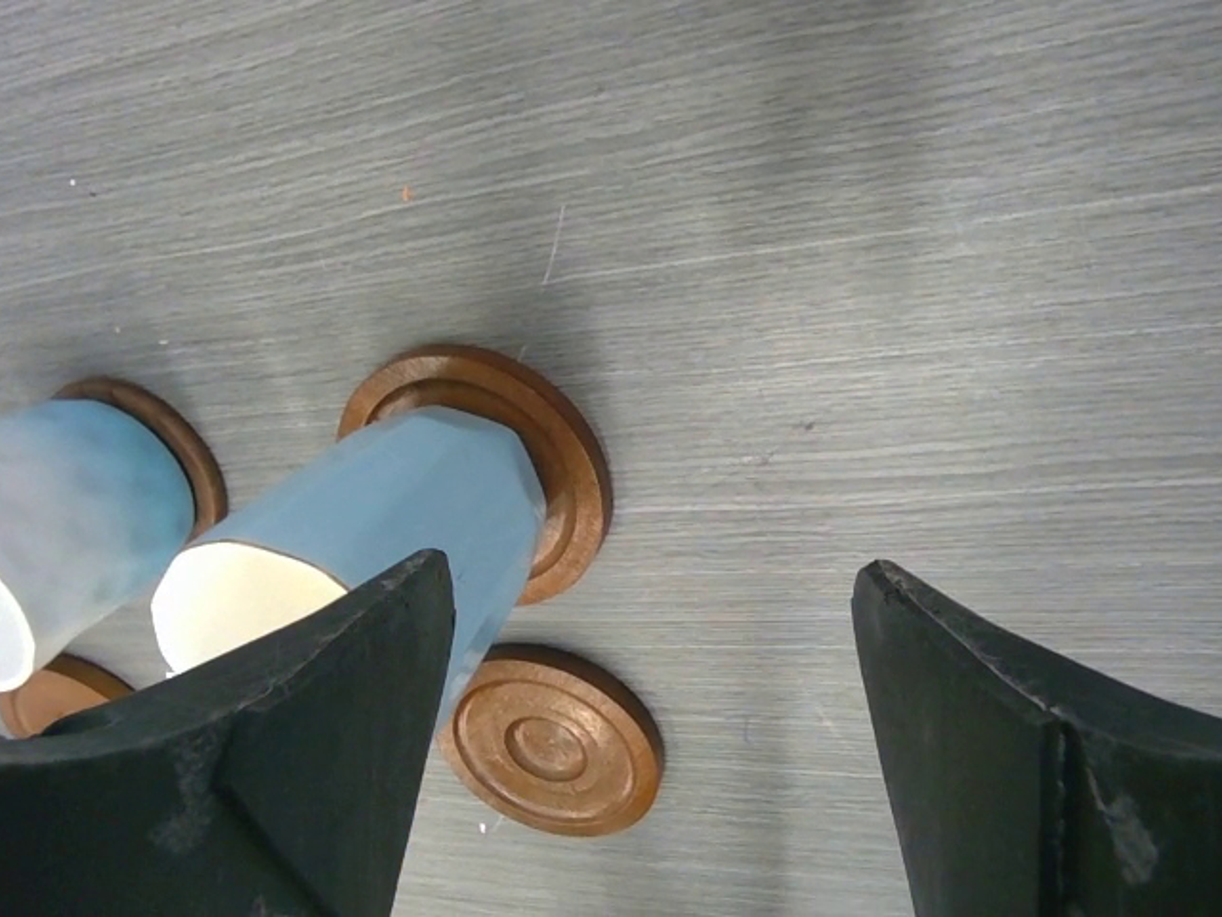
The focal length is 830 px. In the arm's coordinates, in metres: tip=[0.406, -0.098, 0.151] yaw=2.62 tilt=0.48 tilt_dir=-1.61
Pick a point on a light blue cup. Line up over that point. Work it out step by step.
Light blue cup: at (422, 486)
Spot straight below the gripper: (756, 344)
Offset right in the image ≈ -0.087 m
Offset up in the image ≈ -0.028 m
Image right, in the arm's axes = (cos(yaw), sin(yaw)) = (cos(2.62), sin(2.62)) = (-0.867, 0.498)
Image up, in the arm's axes = (-sin(yaw), cos(yaw)) = (-0.498, -0.867)
Move = offset right × image right + offset up × image up = -0.087 × (-0.867, 0.498) + (-0.028) × (-0.498, -0.867) = (0.089, -0.019) m
New position = tip + move = (0.406, -0.098) + (0.089, -0.019) = (0.495, -0.117) m
Distance to move = √(0.089² + (-0.019)²) = 0.091 m
Already lined up (within 0.02 m)? 0.091 ≥ 0.02, so no
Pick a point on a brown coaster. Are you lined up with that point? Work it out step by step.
Brown coaster: at (455, 377)
Spot straight below the gripper: (756, 344)
Offset right in the image ≈ -0.105 m
Offset up in the image ≈ -0.018 m
Image right, in the arm's axes = (cos(yaw), sin(yaw)) = (cos(2.62), sin(2.62)) = (-0.867, 0.498)
Image up, in the arm's axes = (-sin(yaw), cos(yaw)) = (-0.498, -0.867)
Move = offset right × image right + offset up × image up = -0.105 × (-0.867, 0.498) + (-0.018) × (-0.498, -0.867) = (0.100, -0.037) m
New position = tip + move = (0.406, -0.098) + (0.100, -0.037) = (0.506, -0.135) m
Distance to move = √(0.100² + (-0.037)²) = 0.107 m
Lined up (within 0.02 m)? 0.107 ≥ 0.02, so no
